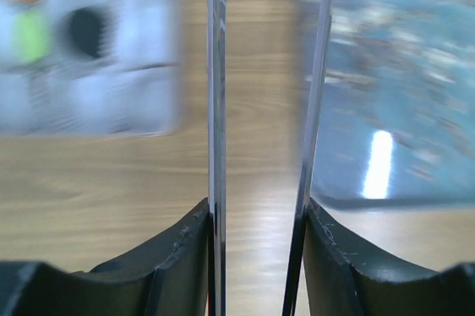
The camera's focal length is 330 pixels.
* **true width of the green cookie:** 2.8 cm.
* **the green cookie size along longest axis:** 4.7 cm.
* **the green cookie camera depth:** 28.9 cm.
